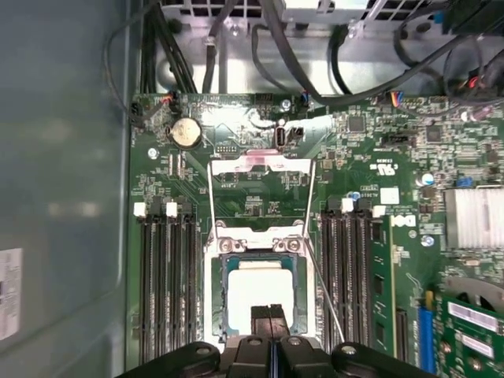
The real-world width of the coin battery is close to 0.022 m.
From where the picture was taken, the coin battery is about 0.217 m away.
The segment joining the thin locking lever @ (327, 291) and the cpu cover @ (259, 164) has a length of 0.100 m.
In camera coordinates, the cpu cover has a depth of 0.222 m.
